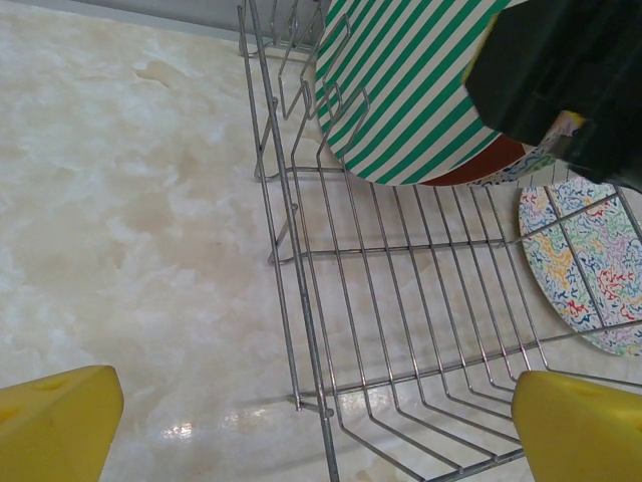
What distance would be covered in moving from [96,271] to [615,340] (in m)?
0.543

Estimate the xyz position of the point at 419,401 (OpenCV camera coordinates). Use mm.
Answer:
(92, 137, 343)

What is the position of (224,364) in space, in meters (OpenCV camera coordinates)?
(-0.068, 0.090, 0.296)

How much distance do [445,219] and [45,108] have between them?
1.270 feet

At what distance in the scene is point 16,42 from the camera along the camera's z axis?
325mm

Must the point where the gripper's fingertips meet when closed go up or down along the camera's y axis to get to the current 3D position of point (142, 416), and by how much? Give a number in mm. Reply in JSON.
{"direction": "down", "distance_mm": 82}

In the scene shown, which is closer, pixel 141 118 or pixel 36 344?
pixel 36 344

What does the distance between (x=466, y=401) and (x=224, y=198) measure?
0.940 ft

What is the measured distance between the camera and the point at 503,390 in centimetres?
37.9

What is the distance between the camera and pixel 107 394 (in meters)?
0.089

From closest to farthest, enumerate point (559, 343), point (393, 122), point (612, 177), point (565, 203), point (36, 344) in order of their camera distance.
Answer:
point (612, 177) < point (36, 344) < point (393, 122) < point (559, 343) < point (565, 203)

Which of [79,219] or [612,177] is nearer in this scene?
[612,177]

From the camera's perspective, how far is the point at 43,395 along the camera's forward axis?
2.96 inches

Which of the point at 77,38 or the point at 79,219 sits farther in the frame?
the point at 77,38

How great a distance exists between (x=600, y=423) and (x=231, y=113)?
14.60 inches

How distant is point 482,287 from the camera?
416 millimetres

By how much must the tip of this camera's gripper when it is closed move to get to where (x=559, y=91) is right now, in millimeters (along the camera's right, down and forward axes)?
(103, -99, 71)

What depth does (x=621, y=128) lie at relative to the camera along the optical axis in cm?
15.8

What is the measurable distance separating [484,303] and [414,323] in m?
0.092

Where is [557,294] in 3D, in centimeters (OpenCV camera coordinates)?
(27.9, 5.8, 44.9)

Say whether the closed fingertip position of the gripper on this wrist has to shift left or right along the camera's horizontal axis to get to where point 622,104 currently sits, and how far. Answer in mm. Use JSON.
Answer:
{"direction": "right", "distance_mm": 119}

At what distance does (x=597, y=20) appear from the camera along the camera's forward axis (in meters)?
0.151

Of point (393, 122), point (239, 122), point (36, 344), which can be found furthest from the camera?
point (239, 122)

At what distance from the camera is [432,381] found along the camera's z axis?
355 millimetres

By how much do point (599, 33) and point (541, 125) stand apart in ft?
0.128

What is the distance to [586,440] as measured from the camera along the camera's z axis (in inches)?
2.79

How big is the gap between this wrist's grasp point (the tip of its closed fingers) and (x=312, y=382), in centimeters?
23.3
